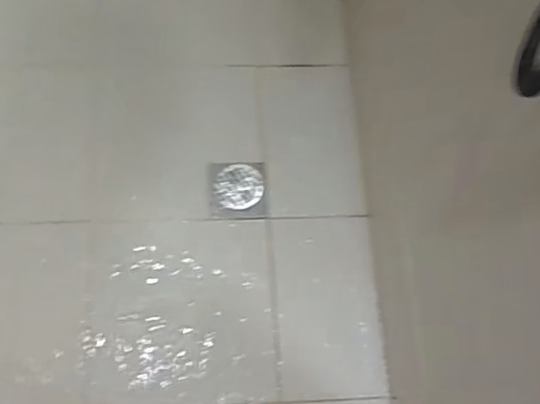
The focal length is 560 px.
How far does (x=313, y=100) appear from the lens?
38.98 inches

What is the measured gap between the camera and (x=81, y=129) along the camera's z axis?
98.8 centimetres

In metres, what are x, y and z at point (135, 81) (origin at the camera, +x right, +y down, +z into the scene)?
(-0.251, -0.224, 1.017)

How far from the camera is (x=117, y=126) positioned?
39.15 inches

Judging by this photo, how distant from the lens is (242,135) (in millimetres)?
995

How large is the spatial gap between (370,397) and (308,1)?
0.71 m

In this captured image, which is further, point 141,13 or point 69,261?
point 141,13

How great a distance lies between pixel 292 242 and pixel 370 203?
154mm

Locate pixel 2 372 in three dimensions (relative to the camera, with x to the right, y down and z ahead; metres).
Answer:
(-0.419, 0.266, 0.853)

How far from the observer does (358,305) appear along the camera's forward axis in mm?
923

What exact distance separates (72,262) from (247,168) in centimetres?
34.0

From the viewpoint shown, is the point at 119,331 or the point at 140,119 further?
the point at 140,119

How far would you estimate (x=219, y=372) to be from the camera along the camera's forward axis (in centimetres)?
88.1

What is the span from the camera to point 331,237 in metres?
0.95

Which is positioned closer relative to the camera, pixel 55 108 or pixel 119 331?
pixel 119 331

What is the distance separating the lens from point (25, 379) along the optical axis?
0.85 meters

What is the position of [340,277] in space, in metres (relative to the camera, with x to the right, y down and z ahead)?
(0.117, 0.126, 0.937)

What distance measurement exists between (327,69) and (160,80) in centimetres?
30.6

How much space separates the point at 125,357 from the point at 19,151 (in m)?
0.41

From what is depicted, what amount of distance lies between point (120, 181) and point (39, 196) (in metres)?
0.14

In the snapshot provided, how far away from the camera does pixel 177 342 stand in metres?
0.88
